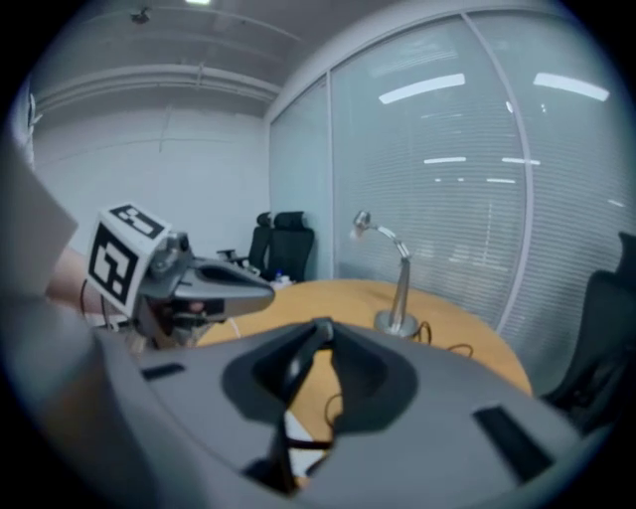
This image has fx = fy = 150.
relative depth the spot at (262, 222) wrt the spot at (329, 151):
76 centimetres
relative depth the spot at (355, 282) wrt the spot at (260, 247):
-82 centimetres
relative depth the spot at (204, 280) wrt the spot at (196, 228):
-134 centimetres
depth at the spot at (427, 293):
65 centimetres
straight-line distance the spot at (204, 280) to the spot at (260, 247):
163 centimetres
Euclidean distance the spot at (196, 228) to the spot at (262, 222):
82 centimetres
